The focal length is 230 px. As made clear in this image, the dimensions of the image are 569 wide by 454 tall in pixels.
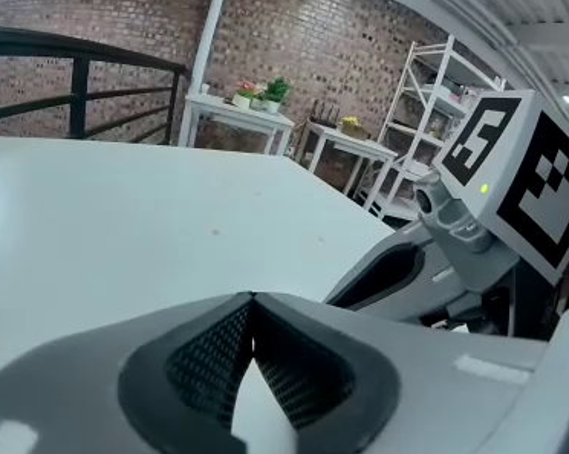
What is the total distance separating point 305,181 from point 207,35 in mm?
2088

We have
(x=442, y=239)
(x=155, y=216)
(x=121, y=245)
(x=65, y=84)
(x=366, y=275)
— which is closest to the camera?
(x=442, y=239)

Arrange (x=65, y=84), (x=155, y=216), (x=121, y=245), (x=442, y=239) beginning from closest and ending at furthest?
(x=442, y=239)
(x=121, y=245)
(x=155, y=216)
(x=65, y=84)

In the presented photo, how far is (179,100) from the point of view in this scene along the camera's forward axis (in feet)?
6.56

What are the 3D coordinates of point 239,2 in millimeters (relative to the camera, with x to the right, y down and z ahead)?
(-379, -2154, 1548)

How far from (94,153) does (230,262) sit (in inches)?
12.88

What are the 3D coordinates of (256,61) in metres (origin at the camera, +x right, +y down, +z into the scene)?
(-0.251, -1.649, 1.926)

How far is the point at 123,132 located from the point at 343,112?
2.55 meters

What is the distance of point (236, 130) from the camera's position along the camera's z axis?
7.509 ft

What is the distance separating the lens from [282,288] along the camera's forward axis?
234 millimetres

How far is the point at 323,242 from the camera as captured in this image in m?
0.33

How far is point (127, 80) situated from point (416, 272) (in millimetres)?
2832

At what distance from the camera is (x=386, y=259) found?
173 millimetres

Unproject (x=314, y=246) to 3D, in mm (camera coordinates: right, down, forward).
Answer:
(40, 27, 314)

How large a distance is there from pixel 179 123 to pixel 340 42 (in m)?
1.95

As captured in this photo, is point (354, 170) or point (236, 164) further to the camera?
point (354, 170)

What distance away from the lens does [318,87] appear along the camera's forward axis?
7.129 feet

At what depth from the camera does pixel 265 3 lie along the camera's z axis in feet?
5.24

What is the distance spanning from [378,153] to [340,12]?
1.53m

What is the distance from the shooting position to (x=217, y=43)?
5.748 feet

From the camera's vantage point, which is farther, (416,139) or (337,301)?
(416,139)

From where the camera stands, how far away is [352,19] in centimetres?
178.7

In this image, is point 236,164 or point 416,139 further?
point 416,139
